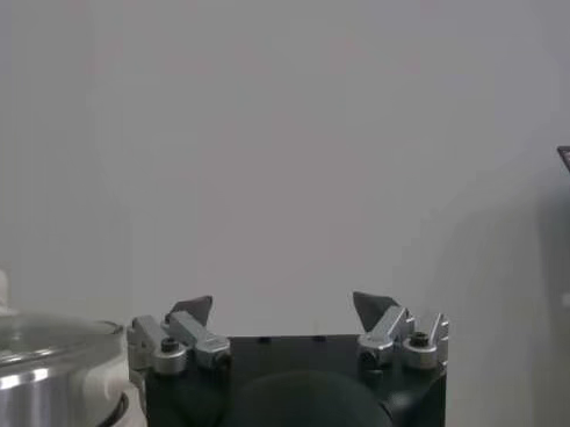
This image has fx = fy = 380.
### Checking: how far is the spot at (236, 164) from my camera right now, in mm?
roughly 685 millimetres

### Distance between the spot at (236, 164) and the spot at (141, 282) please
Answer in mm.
roughly 267 millimetres

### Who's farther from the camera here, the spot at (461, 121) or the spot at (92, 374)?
the spot at (461, 121)

